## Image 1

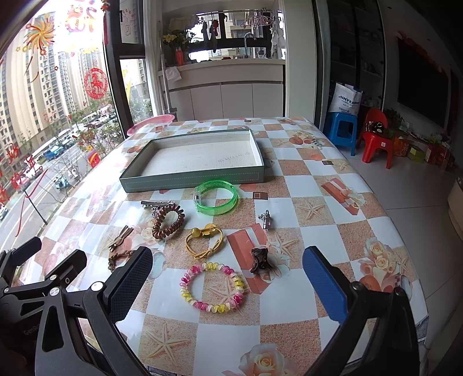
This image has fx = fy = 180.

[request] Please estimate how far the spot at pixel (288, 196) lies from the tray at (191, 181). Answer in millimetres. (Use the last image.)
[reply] ~174 mm
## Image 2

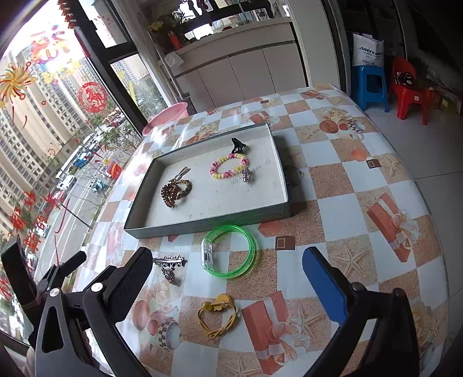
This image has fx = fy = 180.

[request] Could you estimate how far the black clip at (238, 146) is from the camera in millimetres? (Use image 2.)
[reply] ~340 mm
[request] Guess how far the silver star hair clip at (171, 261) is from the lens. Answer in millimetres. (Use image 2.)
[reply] ~252 mm
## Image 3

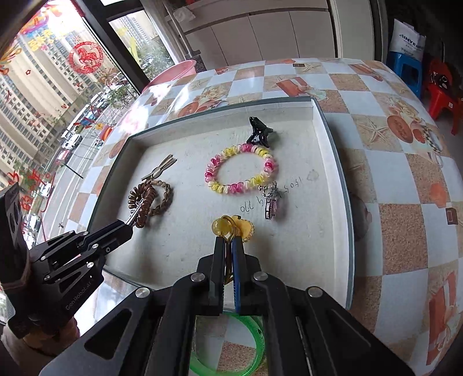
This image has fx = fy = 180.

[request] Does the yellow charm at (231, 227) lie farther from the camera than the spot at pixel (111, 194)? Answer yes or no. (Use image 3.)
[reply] no
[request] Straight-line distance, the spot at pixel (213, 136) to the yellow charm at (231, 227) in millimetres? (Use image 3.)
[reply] ~144 mm
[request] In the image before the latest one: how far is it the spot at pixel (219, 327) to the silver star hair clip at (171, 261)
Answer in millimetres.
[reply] ~124 mm
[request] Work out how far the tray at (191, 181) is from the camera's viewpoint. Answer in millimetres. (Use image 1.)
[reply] ~321 mm
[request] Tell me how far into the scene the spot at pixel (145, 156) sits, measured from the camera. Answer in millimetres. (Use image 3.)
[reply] ~267 mm
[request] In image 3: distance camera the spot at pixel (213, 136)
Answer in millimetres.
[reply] ~228 mm
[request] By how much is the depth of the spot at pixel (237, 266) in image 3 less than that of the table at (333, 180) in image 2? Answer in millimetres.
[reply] 155 mm
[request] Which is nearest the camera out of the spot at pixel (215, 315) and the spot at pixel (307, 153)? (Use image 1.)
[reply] the spot at pixel (215, 315)
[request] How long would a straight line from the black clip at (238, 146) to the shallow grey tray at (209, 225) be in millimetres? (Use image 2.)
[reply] ~171 mm
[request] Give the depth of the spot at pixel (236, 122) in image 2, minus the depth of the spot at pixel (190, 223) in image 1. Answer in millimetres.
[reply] 185 mm
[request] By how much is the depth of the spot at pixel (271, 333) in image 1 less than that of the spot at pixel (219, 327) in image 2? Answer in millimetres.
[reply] 37 mm
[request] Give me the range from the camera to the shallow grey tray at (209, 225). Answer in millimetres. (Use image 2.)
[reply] ~252 mm
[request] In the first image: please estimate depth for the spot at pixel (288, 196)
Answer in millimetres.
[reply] ~292 mm
